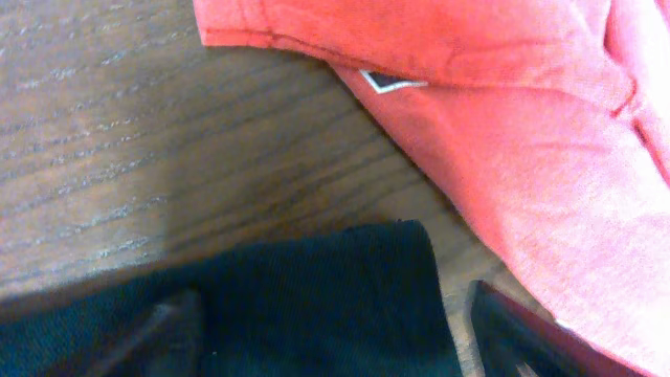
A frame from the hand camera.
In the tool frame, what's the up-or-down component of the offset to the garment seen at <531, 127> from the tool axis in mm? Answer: 45 up
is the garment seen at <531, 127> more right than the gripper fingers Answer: yep
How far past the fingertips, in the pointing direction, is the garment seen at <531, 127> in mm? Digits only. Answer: 29
